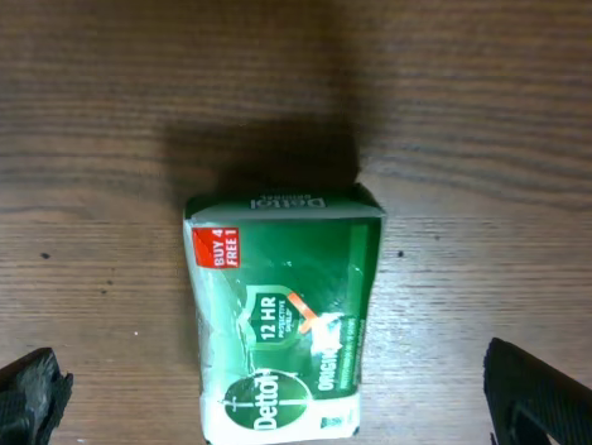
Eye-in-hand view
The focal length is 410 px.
Between point <434, 405> and point <256, 390>, the lens is nearest to point <256, 390>.
The distance from the camera to point <328, 72> comes out to 12.0 centimetres.
In camera coordinates, point <321, 178> has a depth of 13.2 centimetres.
In this image, the depth of point <379, 235> is roughly 11.3 centimetres.
In camera coordinates, point <163, 75> has a depth of 11.4 centimetres.
